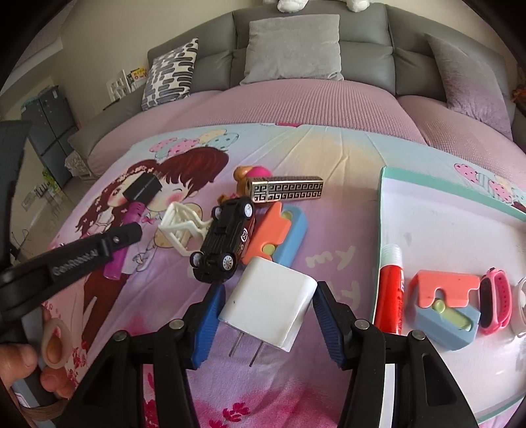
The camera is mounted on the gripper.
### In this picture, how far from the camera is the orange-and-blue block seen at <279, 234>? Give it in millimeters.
167

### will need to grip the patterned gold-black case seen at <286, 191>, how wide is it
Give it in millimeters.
24

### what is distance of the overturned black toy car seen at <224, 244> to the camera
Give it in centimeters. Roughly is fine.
14

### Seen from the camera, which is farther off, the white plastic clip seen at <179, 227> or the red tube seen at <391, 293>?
white plastic clip

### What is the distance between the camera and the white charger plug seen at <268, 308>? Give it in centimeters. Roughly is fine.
10

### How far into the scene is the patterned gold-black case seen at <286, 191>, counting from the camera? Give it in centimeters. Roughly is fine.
19

